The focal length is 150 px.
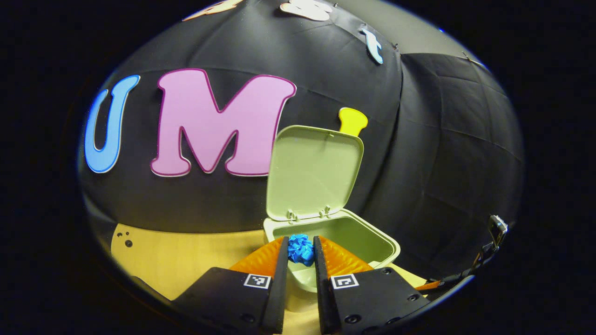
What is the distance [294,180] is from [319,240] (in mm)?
122

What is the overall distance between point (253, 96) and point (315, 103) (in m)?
0.17

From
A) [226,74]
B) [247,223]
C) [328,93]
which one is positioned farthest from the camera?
[247,223]

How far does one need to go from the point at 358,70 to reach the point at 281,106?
1.086 feet

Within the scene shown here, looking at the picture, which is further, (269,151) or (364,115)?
(364,115)

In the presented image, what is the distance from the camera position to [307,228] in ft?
0.91

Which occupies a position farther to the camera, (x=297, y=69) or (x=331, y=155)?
(x=297, y=69)

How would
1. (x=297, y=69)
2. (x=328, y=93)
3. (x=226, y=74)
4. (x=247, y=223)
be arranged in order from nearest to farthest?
(x=226, y=74) → (x=297, y=69) → (x=328, y=93) → (x=247, y=223)

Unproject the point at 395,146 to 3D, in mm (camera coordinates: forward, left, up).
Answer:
(635, -495, 145)

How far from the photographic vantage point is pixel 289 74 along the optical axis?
0.975ft

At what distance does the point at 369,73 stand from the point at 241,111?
48.2cm

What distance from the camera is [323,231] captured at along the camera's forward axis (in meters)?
0.31

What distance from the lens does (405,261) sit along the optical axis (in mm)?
541

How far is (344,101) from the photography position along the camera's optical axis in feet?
1.32

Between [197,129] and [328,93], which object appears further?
[328,93]

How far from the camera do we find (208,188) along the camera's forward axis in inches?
13.45

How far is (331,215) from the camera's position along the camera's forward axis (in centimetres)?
29.9

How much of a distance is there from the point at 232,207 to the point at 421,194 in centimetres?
79.8

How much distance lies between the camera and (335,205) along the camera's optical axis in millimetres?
305

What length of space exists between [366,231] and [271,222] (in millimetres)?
192

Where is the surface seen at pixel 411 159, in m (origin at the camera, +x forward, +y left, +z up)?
(0.568, -0.546, 0.066)

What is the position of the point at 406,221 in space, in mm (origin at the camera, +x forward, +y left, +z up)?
(592, -569, -301)

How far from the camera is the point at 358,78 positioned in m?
0.39
